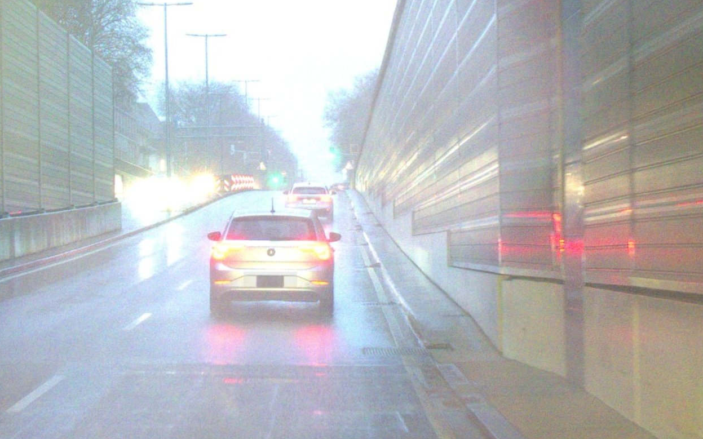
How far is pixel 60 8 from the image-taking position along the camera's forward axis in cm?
4507

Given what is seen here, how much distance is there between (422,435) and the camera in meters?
13.0

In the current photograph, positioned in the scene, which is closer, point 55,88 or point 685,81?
point 685,81

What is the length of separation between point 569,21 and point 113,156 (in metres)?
39.0

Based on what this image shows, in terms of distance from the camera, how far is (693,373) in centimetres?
1143

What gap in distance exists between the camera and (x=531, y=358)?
18370 millimetres

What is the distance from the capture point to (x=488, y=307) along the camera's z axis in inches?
894

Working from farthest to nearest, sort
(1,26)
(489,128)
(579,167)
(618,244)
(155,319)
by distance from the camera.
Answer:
1. (1,26)
2. (155,319)
3. (489,128)
4. (579,167)
5. (618,244)

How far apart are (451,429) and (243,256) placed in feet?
38.9

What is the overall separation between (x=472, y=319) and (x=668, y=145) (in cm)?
1117

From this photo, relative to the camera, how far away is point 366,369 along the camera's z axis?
723 inches

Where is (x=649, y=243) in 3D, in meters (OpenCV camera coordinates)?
(2.00, 0.16, 13.03)

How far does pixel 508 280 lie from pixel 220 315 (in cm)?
658

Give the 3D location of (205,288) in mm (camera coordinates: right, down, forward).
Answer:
(-1902, 900, 25163)

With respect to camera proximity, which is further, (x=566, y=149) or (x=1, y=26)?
(x=1, y=26)

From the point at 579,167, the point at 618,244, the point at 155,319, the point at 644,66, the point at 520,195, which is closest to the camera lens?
the point at 644,66

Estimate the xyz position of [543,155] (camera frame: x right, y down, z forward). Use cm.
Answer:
(177, -58, 1788)

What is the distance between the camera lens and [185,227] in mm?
25181

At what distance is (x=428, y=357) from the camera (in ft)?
64.8

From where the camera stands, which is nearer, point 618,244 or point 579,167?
point 618,244

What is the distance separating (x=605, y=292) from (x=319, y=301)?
1035cm

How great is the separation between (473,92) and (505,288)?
5.94 meters

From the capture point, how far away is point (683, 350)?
11960mm
